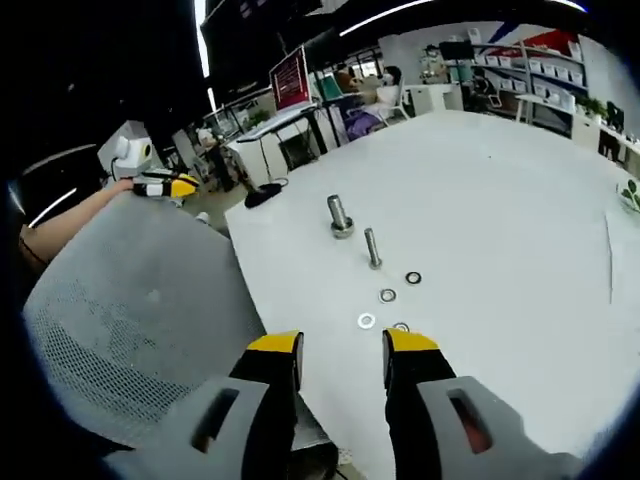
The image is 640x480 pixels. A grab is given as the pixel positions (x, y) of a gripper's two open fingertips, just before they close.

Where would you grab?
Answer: [[322, 215], [355, 215]]

